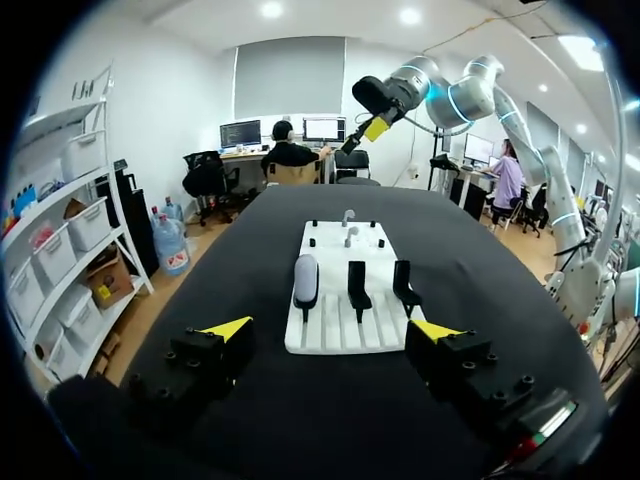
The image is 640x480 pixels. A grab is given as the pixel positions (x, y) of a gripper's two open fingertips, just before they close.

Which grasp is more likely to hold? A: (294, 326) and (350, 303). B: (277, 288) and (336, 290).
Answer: B

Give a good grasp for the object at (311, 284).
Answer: [[285, 290], [327, 290]]

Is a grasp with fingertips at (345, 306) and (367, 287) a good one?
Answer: No

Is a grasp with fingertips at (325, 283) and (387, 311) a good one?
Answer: No

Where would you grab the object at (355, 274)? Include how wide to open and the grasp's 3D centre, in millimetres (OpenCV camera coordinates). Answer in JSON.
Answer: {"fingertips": [[338, 297], [374, 296]], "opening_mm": 43, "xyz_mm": [32, 63, 243]}

